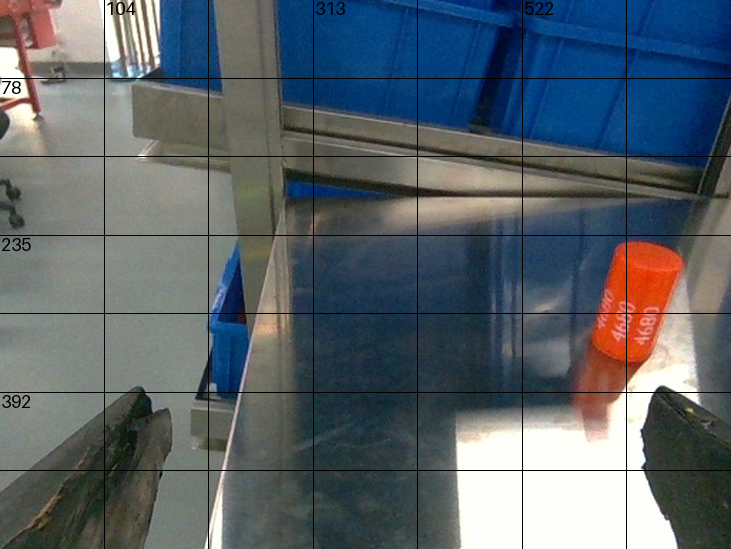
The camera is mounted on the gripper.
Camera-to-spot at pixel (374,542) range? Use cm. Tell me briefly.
Approximately 30.9cm.
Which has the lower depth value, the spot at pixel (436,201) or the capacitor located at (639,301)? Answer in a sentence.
The capacitor located at (639,301) is nearer.
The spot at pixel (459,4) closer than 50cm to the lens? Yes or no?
no
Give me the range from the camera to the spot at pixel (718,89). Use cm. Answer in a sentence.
The camera is 76.2cm from the spot at pixel (718,89).
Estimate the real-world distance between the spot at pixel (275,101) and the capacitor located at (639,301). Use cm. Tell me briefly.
Around 45.1cm, point to point.
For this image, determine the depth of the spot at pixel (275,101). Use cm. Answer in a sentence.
The camera is 67.0cm from the spot at pixel (275,101).
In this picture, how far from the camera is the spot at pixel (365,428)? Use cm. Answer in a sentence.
Its depth is about 38.3cm.
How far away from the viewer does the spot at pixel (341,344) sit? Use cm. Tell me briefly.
Somewhere near 46.6cm.
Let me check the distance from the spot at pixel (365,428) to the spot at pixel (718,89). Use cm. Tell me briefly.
69.4cm
